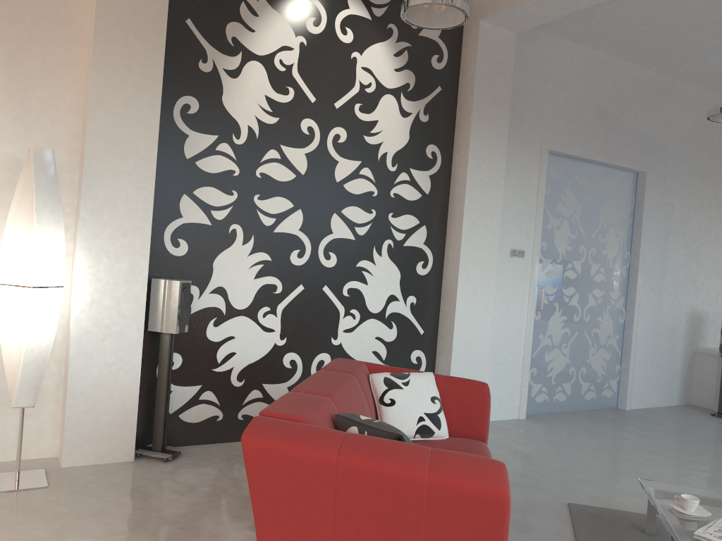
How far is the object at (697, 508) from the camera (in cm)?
287.7
